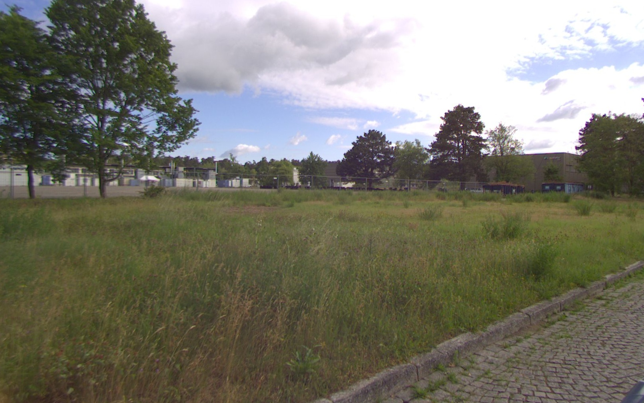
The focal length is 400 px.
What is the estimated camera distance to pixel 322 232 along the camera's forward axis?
309 inches

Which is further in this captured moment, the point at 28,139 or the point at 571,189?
the point at 571,189

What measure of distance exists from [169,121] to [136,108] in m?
2.86

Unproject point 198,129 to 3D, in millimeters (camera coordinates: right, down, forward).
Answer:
(-7514, -4237, 24220)

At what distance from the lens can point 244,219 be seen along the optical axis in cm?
1333

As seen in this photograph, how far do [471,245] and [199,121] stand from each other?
843 inches

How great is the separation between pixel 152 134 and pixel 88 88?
3.98 m

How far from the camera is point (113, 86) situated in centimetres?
2274

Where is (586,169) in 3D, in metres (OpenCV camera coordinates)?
(32.82, -3.76, 48.20)

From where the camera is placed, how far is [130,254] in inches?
248

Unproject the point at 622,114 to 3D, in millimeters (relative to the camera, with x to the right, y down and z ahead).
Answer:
(33115, -9222, 42444)

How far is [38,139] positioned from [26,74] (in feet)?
14.8

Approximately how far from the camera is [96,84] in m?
23.0

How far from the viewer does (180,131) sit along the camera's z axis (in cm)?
2444

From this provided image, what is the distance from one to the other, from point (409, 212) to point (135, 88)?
1682cm

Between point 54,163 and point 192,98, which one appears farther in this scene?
point 192,98

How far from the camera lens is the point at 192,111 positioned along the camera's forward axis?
82.1 ft

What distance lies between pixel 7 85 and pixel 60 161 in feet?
12.7

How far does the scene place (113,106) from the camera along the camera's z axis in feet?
74.4

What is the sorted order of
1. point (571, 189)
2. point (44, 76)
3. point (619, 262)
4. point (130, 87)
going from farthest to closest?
1. point (571, 189)
2. point (130, 87)
3. point (44, 76)
4. point (619, 262)

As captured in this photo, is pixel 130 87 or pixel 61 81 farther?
pixel 130 87

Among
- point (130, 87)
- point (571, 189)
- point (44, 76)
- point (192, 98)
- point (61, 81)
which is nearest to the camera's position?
point (44, 76)

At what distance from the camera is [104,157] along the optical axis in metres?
22.1
